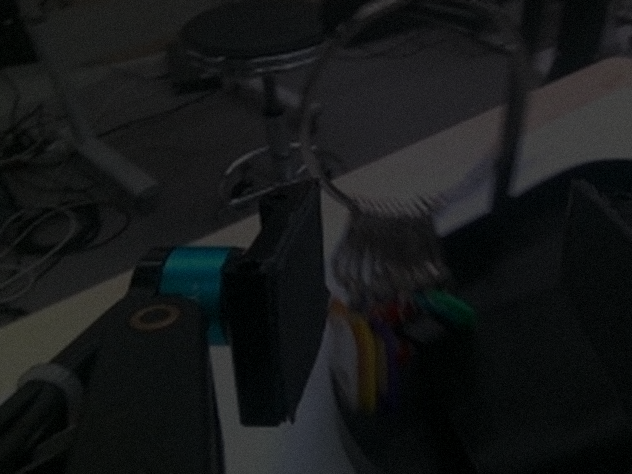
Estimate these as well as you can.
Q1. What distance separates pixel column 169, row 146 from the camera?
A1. ~1.77 m

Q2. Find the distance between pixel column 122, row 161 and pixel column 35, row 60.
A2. ~1.03 m

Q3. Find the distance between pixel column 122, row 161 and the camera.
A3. ~1.61 m

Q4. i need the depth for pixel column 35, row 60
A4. ~2.30 m

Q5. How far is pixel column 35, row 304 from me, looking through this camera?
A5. ~1.29 m

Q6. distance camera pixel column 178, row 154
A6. ~1.73 m

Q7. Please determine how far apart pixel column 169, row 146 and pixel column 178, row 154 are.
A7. ~0.06 m

